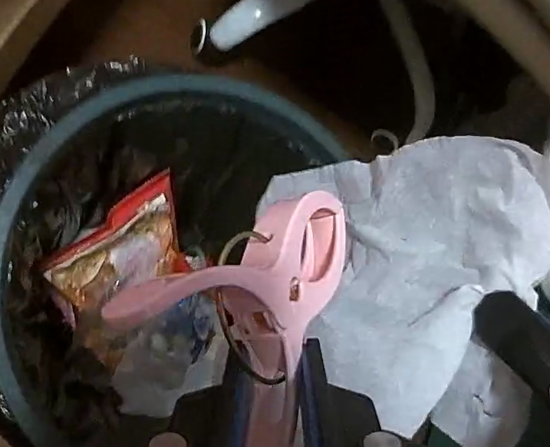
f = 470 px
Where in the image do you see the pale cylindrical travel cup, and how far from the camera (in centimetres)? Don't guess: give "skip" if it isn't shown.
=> skip
Compute the depth of the wrapper at (116, 252) in camera coordinates. (in centimetres)
Don't guess: give "skip" if it isn't shown.
=> 39.1 cm
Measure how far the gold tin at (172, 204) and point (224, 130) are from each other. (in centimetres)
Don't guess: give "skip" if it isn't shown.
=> skip
